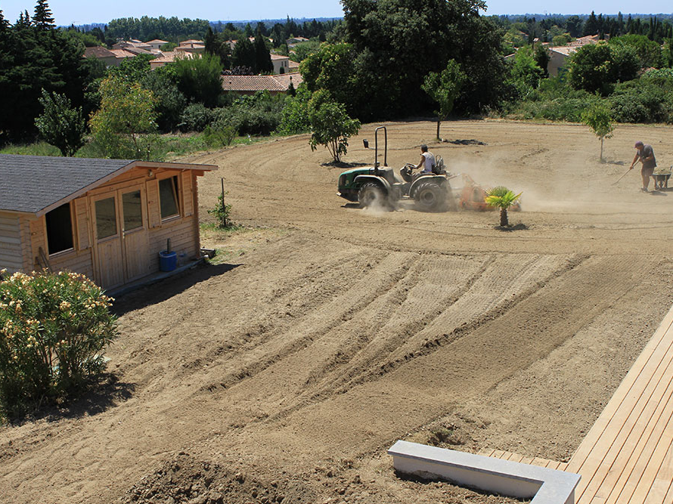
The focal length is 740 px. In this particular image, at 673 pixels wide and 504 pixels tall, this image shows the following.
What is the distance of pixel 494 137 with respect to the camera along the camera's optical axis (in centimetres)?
3288

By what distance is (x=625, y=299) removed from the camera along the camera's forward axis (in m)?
13.0

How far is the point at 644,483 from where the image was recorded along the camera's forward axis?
6913 mm

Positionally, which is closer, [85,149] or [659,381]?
[659,381]

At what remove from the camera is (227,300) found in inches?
536

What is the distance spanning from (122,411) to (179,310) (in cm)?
395

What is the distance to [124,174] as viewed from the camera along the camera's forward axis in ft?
47.2

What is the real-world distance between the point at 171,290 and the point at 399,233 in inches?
237

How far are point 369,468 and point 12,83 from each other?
1749 inches

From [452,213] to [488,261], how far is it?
4321 mm

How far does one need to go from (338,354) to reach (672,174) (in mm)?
17659

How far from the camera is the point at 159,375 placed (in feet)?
34.3

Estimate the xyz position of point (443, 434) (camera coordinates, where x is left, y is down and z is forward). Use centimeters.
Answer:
(-120, 204, 831)

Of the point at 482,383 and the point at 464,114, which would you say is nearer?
the point at 482,383

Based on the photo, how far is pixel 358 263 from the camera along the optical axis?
15771 mm

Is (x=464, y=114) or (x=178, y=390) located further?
(x=464, y=114)

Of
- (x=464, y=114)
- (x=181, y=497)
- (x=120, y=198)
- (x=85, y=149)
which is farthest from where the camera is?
(x=464, y=114)

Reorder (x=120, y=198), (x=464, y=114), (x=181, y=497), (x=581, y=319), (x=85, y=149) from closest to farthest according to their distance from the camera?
(x=181, y=497) < (x=581, y=319) < (x=120, y=198) < (x=85, y=149) < (x=464, y=114)

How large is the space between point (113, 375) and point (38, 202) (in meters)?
3.79

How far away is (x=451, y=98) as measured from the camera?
31.1 metres

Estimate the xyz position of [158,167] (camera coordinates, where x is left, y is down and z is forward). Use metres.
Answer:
(3.56, -1.69, 14.89)

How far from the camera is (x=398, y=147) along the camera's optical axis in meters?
31.4

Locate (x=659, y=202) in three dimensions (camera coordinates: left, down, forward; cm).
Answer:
(-897, -136, 2050)
